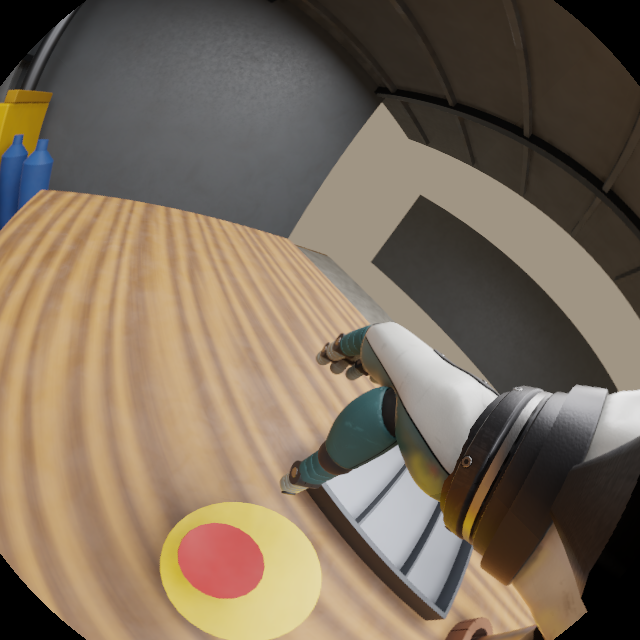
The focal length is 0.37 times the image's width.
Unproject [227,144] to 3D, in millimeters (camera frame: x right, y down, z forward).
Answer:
(-1106, -2099, 2165)

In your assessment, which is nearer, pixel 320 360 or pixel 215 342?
pixel 320 360

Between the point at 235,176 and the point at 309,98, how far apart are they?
4.796 feet

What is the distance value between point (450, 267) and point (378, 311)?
12.950ft

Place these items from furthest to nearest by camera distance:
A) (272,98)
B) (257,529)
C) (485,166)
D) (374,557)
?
(485,166) > (272,98) > (374,557) > (257,529)

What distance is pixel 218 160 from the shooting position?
7.418ft

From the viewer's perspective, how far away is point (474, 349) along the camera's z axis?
5815 mm

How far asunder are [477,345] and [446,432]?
7.263 m

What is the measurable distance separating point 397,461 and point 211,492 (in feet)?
1.050

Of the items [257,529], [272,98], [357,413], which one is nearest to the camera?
[357,413]

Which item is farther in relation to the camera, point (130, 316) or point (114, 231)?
point (114, 231)

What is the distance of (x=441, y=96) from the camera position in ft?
5.794

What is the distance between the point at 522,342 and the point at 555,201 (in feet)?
14.630

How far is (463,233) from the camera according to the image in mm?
5946

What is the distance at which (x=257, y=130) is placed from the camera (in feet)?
7.280

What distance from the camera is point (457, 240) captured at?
6088 millimetres

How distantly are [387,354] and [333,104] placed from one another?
3.771m

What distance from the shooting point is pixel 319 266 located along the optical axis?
408.7 centimetres

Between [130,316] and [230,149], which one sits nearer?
[130,316]

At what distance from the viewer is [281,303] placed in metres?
0.588

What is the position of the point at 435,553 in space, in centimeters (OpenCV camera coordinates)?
(18.8, 38.0, 22.0)

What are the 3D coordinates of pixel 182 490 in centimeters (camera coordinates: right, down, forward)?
(-14.2, 17.6, 17.3)

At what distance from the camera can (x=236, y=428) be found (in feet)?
0.898
